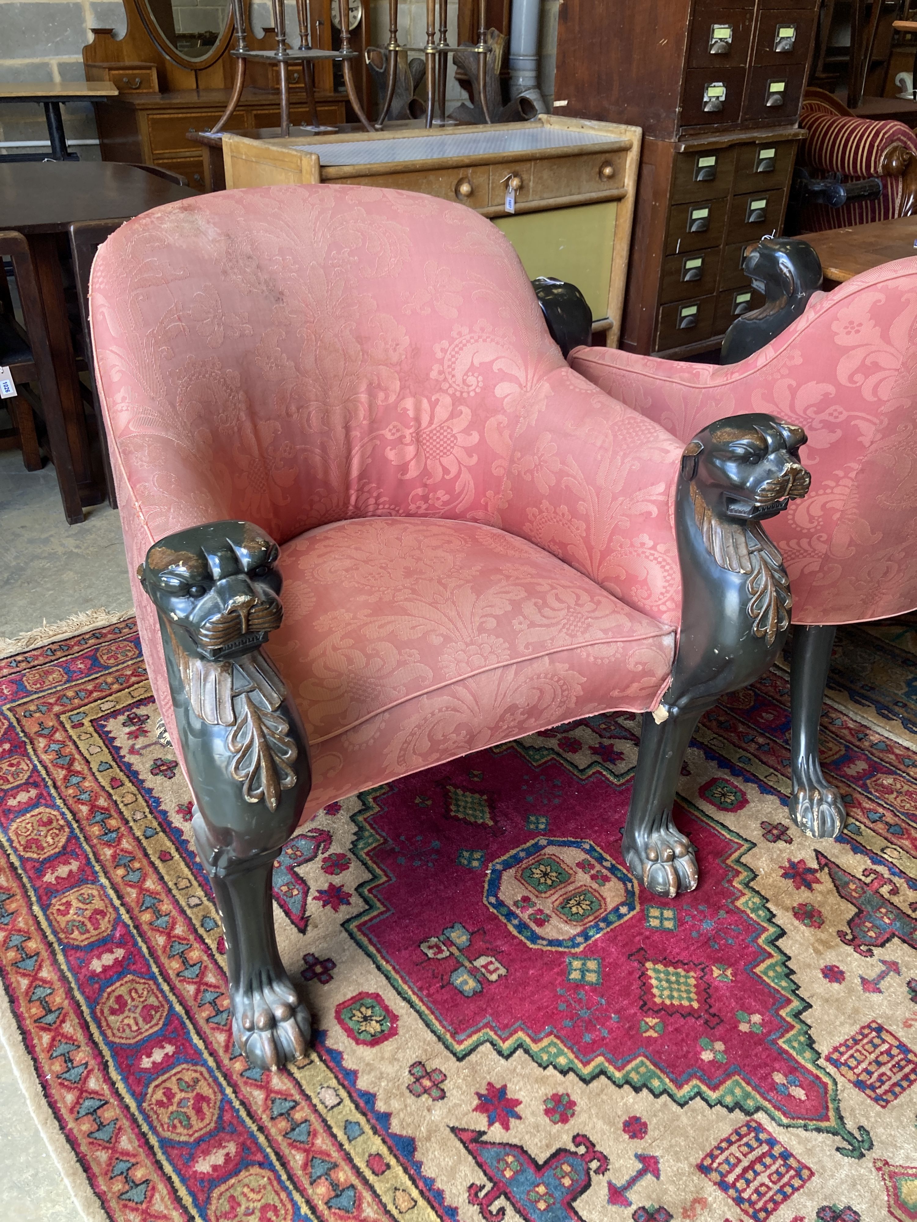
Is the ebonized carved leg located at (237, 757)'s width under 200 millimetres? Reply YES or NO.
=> YES
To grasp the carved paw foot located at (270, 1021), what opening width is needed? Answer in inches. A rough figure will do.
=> 4 inches
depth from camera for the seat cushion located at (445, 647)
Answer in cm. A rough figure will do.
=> 160 centimetres
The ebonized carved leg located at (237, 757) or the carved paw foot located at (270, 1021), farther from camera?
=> the carved paw foot
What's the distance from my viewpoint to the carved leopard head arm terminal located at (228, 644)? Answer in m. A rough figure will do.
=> 1.36 metres
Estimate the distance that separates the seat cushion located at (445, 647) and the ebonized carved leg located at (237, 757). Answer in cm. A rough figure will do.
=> 31 centimetres
